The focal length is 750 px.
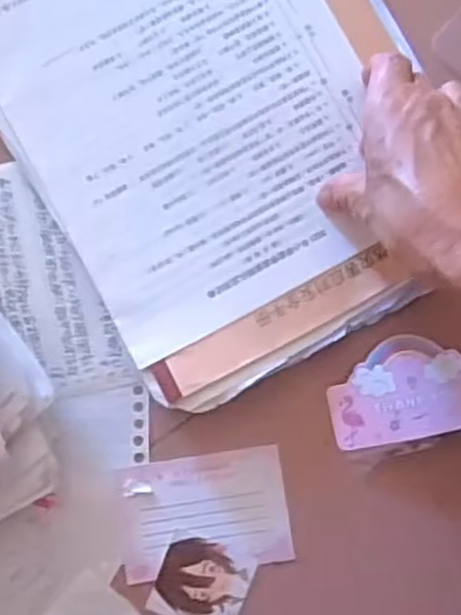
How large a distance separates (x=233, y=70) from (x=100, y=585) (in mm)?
302

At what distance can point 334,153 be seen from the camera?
1.399 feet

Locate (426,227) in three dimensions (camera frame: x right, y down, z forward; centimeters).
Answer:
(8.4, -3.4, 32.0)

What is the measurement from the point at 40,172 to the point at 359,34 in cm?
20.1

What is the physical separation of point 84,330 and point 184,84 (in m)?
0.154

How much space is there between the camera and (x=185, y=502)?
16.99 inches

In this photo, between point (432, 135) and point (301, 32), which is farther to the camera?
point (301, 32)

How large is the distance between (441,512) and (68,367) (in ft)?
0.750

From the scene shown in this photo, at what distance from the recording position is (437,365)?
0.423m

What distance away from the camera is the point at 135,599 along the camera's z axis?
42.8cm

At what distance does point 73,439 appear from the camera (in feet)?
1.437

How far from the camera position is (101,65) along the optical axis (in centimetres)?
43.6

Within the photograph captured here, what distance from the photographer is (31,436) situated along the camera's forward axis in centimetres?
42.0

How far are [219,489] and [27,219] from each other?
19.2 centimetres

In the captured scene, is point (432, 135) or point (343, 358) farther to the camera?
point (343, 358)

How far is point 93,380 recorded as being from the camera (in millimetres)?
438

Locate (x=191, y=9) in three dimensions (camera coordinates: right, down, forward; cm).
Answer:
(-2.3, -17.3, 43.3)

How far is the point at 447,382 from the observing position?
1.382 ft

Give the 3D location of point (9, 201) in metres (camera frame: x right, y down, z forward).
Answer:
(-0.130, -0.063, 0.446)

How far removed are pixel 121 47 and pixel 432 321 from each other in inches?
9.41

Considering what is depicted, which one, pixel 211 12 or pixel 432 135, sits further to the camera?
pixel 211 12
